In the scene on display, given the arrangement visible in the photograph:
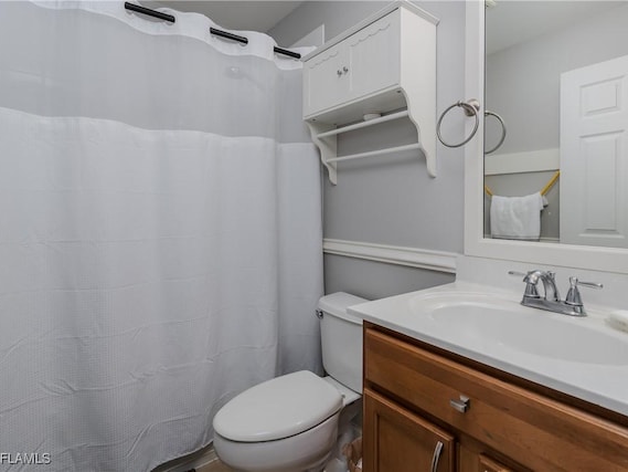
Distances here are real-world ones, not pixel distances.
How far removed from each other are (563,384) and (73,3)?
1.81 meters

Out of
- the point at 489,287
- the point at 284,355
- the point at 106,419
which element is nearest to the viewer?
the point at 489,287

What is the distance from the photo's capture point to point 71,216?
4.23 ft

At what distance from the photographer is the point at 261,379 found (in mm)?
1678

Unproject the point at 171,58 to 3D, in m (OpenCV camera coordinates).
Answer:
(-0.59, -0.74, 1.45)

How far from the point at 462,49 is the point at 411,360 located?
108cm

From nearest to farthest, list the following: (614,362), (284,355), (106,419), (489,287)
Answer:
1. (614,362)
2. (489,287)
3. (106,419)
4. (284,355)

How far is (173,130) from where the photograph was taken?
1462mm

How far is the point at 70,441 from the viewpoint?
4.30 feet

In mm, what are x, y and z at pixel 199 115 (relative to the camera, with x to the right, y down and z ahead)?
(-497, -523, 1513)

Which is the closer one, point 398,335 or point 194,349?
point 398,335

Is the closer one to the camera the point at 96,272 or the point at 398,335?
the point at 398,335

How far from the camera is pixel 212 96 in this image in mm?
1538

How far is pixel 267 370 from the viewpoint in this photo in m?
1.69

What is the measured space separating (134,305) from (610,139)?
1687 mm

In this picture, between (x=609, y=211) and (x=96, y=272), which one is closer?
(x=609, y=211)

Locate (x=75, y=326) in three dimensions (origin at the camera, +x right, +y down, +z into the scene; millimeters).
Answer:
(-881, 336, 1306)

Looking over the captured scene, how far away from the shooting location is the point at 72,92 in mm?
1274

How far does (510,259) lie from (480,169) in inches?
12.6

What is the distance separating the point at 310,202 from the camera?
182cm

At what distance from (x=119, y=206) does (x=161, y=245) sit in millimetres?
218

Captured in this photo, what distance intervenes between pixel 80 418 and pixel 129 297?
474mm

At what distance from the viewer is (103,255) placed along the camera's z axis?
1.32 meters
